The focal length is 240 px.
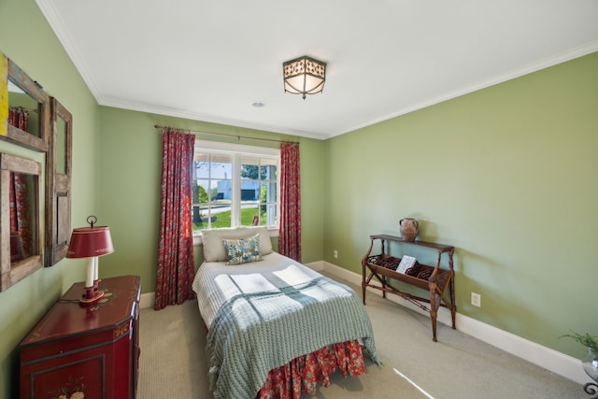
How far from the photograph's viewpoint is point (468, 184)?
2.47 metres

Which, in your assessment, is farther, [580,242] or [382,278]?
[382,278]

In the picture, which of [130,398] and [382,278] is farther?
[382,278]

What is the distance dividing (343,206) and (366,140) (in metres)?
1.12

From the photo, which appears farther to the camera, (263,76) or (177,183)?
(177,183)

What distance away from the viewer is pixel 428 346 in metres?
2.27

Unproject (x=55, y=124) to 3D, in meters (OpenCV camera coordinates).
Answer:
(-1.51, -0.46, 1.49)

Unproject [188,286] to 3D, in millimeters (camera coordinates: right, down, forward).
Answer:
(-1462, 1147, 3164)

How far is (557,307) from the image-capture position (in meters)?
1.93

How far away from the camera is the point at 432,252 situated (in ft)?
9.07

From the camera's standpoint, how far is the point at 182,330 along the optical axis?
2.51 metres

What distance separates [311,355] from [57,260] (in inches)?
70.6

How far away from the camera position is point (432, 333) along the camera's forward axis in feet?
8.11

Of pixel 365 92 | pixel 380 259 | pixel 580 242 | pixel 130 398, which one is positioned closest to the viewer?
pixel 130 398

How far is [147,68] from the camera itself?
211cm

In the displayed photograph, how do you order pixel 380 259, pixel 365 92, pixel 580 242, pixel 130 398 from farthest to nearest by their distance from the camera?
pixel 380 259 > pixel 365 92 > pixel 580 242 > pixel 130 398

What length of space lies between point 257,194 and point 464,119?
113 inches

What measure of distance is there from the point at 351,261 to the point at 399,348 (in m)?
1.69

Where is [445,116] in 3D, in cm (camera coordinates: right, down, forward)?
(162, -92, 266)

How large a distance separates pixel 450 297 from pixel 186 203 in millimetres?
3311

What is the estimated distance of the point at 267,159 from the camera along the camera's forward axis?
3.95 m

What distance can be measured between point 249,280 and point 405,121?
2687mm

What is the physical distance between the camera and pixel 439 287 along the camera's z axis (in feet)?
7.87
